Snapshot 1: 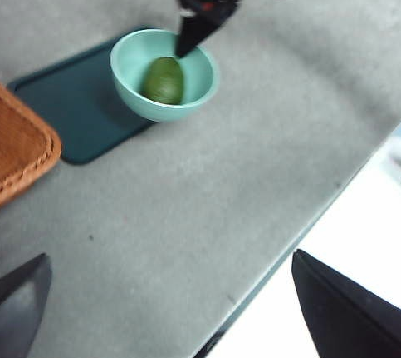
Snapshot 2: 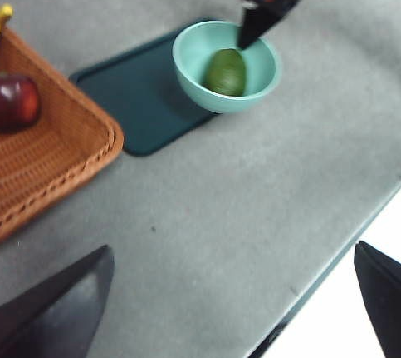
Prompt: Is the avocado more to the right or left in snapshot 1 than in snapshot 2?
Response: left

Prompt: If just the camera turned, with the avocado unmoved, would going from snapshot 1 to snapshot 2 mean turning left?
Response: yes

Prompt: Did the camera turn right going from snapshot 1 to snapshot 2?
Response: no

